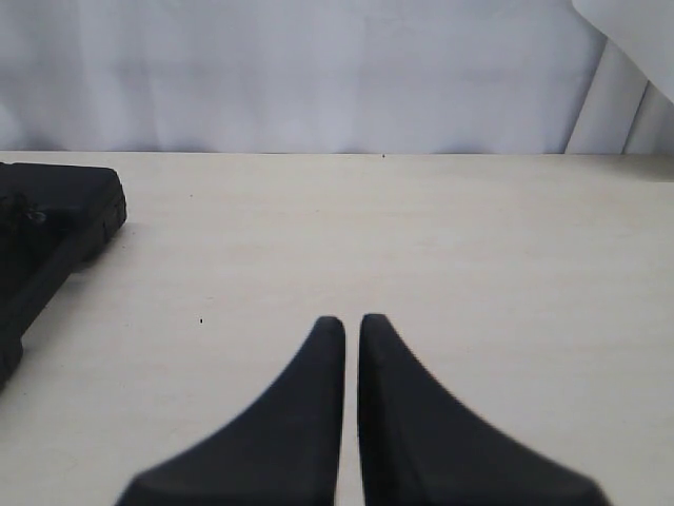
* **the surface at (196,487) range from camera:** 54 millimeters
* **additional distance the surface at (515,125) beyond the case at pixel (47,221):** 313 millimeters
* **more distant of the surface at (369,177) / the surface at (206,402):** The surface at (369,177)
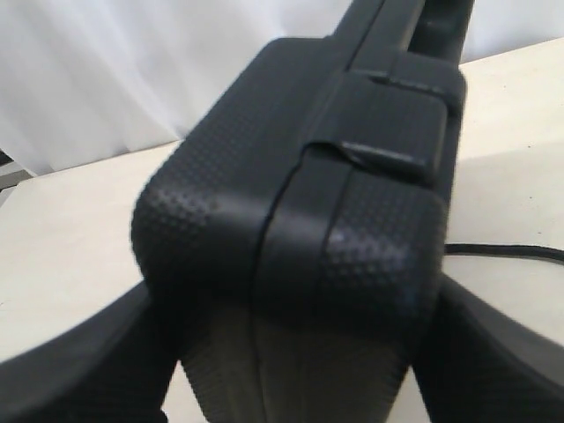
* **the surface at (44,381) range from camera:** 62 millimeters
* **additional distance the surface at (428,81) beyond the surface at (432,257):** 23 millimeters
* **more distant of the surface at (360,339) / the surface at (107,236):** The surface at (107,236)
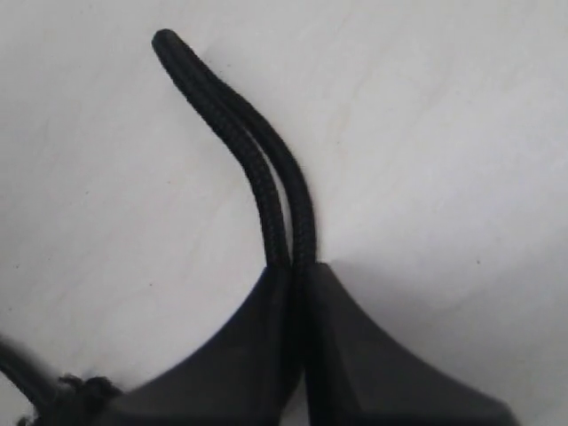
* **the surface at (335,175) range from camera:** 124 millimeters
